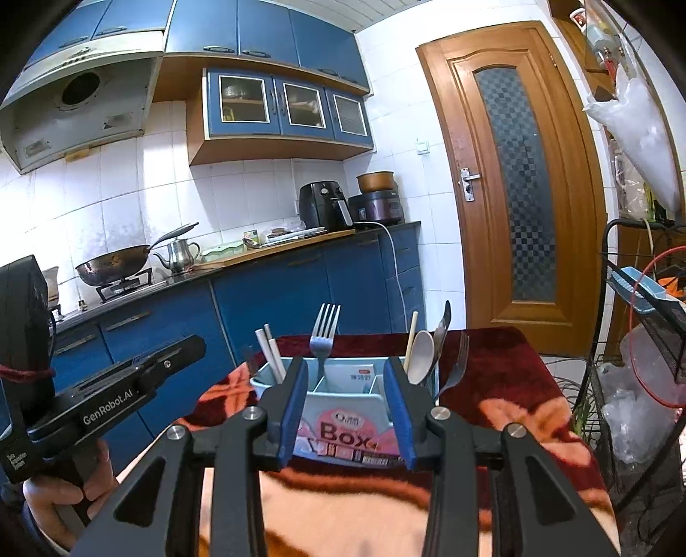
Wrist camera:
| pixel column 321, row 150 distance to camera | 55 in. |
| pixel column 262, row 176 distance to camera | 52 in. |
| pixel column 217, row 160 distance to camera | 43 in. |
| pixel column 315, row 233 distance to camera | 43 in. |
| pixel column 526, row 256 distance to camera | 43 in. |
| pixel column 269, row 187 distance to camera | 54 in. |
